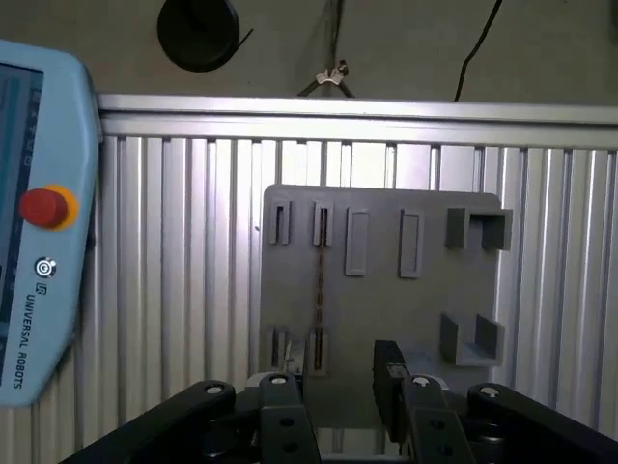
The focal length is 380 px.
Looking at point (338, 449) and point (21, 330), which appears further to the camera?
point (338, 449)

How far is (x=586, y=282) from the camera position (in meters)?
0.343

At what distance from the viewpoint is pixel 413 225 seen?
0.326 metres

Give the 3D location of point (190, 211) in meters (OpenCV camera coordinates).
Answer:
(-0.105, -0.022, 0.338)

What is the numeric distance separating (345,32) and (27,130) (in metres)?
1.017

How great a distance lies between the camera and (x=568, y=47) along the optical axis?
43.63 inches

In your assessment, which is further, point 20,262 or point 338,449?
point 338,449

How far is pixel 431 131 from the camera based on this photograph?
0.336 m

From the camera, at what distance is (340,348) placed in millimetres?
338

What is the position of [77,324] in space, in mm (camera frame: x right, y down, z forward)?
(-211, 80, 345)

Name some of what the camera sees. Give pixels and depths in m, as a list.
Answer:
- slatted metal table (174, 243): 0.339 m
- teach pendant (40, 243): 0.304 m
- grey holder tray (385, 308): 0.336 m

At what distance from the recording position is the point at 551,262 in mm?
342

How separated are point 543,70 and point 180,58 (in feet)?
3.480

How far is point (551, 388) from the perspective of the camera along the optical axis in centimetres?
34.8

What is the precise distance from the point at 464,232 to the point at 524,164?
0.104 meters

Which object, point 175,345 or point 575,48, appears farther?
point 575,48

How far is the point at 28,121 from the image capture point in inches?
11.81

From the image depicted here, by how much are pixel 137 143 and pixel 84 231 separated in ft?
0.287
